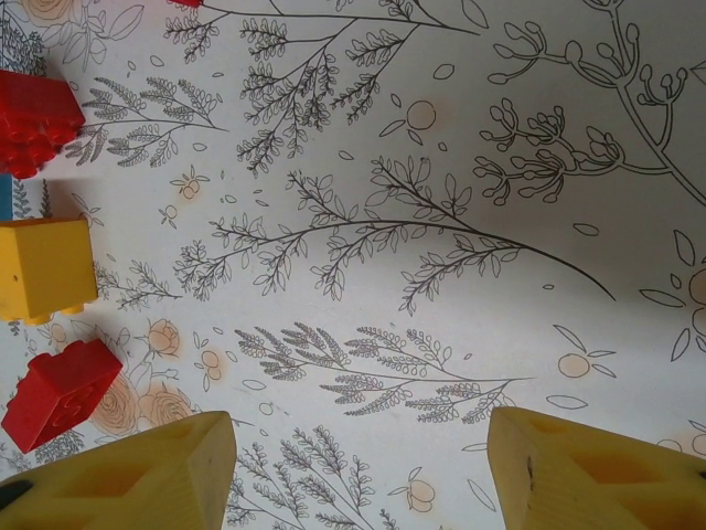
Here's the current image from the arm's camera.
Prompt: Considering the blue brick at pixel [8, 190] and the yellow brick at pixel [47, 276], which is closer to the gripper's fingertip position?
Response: the yellow brick

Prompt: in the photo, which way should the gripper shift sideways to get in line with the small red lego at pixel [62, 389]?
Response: left

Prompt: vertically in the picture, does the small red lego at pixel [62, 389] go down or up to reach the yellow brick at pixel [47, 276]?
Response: up

